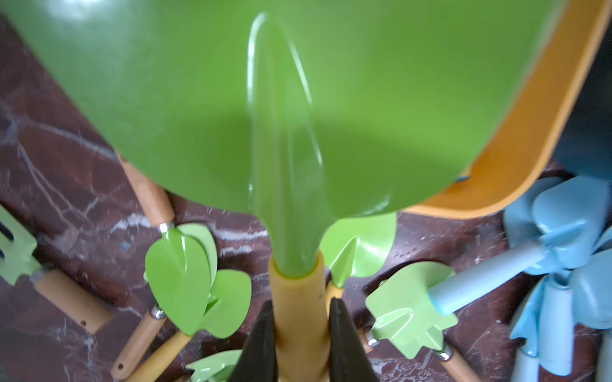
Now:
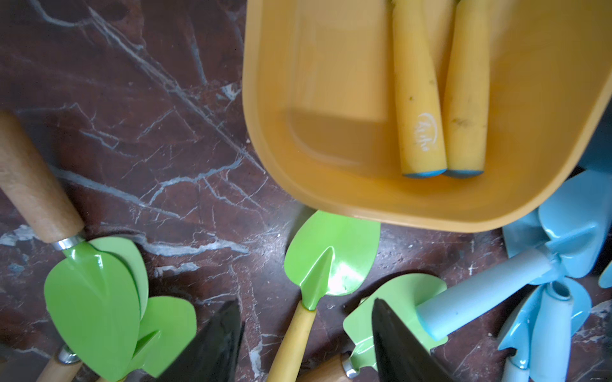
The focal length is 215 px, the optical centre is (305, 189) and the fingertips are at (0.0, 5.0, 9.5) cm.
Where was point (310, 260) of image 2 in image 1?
[339, 247]
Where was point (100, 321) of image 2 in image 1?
[181, 287]
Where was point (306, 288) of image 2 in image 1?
[335, 270]
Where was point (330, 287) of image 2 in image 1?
[354, 270]
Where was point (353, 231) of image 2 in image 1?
[374, 224]
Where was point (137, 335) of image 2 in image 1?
[207, 299]
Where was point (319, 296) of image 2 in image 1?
[346, 277]
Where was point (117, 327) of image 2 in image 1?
[193, 292]
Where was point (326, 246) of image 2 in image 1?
[352, 236]
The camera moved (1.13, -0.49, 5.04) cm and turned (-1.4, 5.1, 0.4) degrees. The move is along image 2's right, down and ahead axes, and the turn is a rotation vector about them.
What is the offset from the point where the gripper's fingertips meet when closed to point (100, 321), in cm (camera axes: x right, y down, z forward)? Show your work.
Match in image 1: (181, 287)
Lens distortion: small
Without the rotation = (181, 287) rotated by (1.4, -5.1, -0.4) degrees = (156, 287)
Shift in x = 156 − 100 = 56 px
Pixels from centre = 156 − 305 = -149 px
Depth = (focal length × move right − pixels from centre × move ahead) ÷ shift = (215 × 1.13 − (-149) × 5.04) ÷ 56 = (242.95 − (-750.96)) ÷ 56 = 993.91 ÷ 56 = 17.7 cm
Right of the camera ≈ -16.9 cm
Down from the camera ≈ 10.2 cm
Offset = (right, down, depth) − fingertips = (-16.9, 10.2, 17.7) − (0.0, 5.0, 9.5) = (-16.9, 5.2, 8.2) cm
Is that point where the fingertips would close? no
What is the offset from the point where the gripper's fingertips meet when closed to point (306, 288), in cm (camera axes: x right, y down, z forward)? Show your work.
Match in image 1: (335, 270)
Lens distortion: small
Without the rotation = (335, 270) rotated by (1.4, -5.1, -0.4) degrees = (316, 263)
Shift in y = 263 − 288 = -25 px
Pixels from centre = 263 − 189 = 74 px
Depth = (focal length × move down − pixels from centre × move ahead) ÷ shift = (215 × (-0.49) − 74 × 5.04) ÷ (-25) = (-105.35 − 372.96) ÷ (-25) = -478.31 ÷ (-25) = 19.1 cm
Right of the camera ≈ 0.1 cm
Down from the camera ≈ 8.2 cm
Offset = (right, down, depth) − fingertips = (0.1, 8.2, 19.1) − (0.0, 5.0, 9.5) = (0.1, 3.2, 9.6) cm
Is that point where the fingertips would close? no
